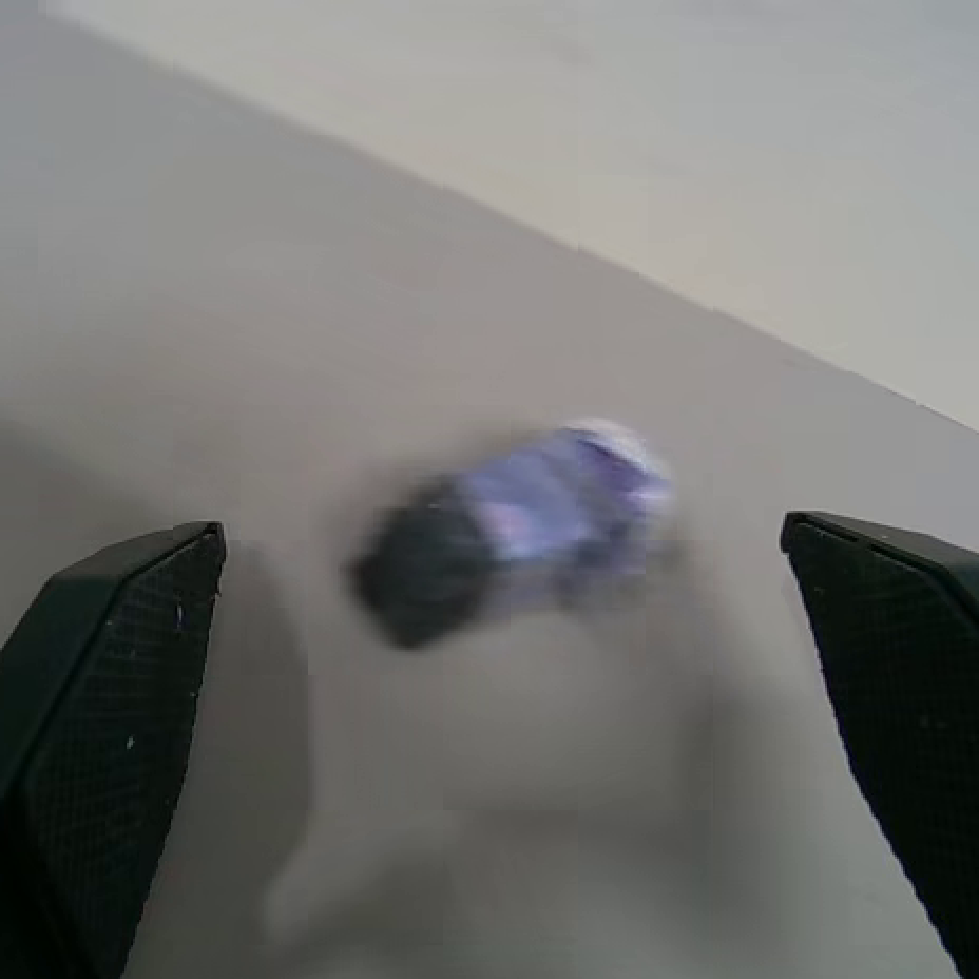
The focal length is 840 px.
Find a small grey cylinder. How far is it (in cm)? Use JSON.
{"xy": [549, 507], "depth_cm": 9.9}
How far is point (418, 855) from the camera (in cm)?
8.6
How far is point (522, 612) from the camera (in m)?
0.101
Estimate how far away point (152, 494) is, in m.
0.101
